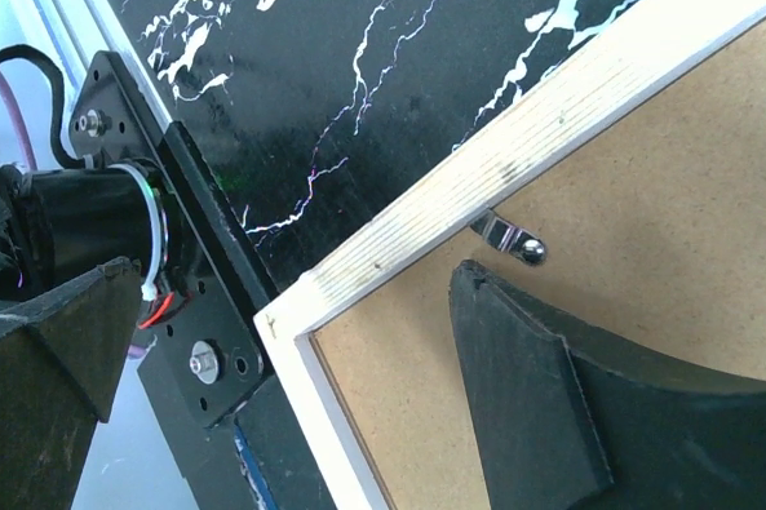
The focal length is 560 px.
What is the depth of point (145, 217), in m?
0.251
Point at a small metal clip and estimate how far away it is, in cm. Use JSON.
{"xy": [510, 239], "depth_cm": 14.2}
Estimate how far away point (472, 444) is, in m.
0.156
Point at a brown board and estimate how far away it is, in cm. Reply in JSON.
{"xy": [696, 216], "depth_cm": 11.4}
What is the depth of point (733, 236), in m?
0.110
